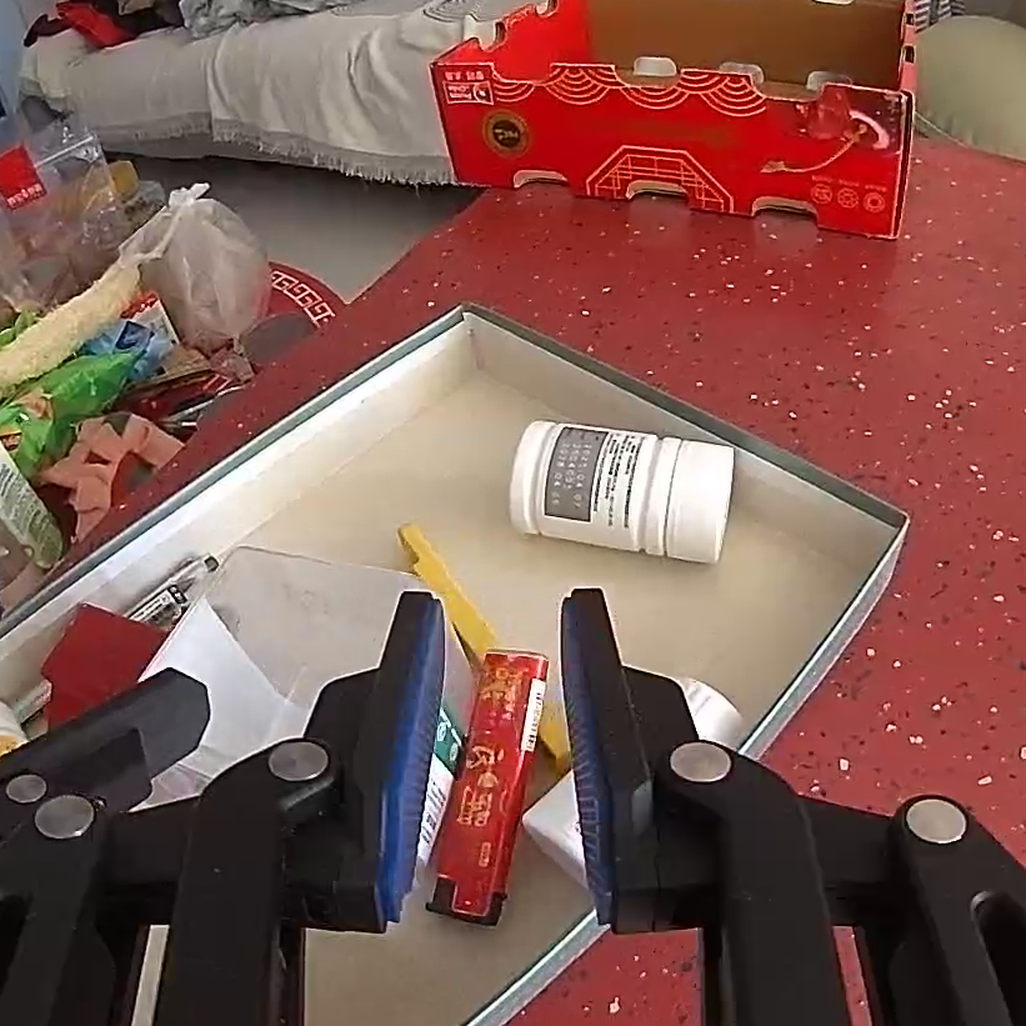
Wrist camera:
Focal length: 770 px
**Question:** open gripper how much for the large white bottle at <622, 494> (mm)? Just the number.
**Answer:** 38

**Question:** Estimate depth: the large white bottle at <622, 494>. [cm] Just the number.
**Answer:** 23.4

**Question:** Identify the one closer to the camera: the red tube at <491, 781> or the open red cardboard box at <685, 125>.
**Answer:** red tube

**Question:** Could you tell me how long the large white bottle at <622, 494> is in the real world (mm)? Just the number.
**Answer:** 71

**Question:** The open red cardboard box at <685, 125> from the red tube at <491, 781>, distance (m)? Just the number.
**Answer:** 0.354

